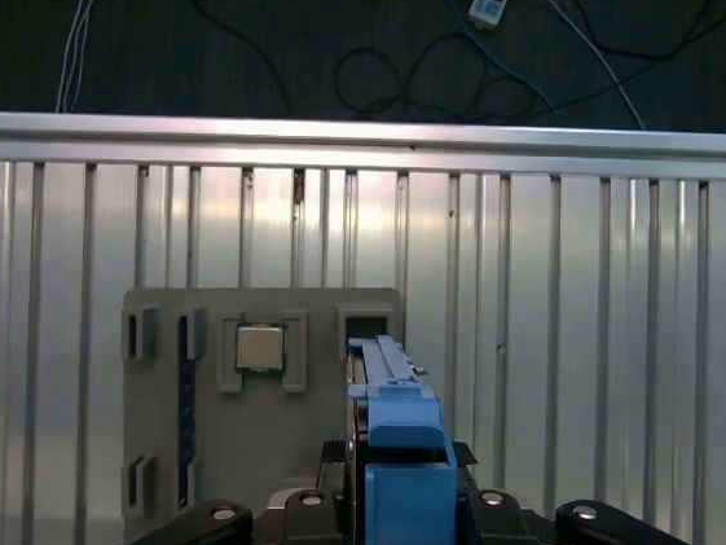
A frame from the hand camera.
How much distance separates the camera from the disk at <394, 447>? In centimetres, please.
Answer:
12.1 centimetres
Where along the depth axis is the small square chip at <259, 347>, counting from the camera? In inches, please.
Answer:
14.6 inches
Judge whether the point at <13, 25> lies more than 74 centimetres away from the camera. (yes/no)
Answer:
yes
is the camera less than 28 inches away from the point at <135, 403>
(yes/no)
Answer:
yes
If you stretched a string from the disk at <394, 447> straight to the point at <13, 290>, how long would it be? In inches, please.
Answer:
15.0 inches
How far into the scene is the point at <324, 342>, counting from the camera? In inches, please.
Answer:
15.1 inches
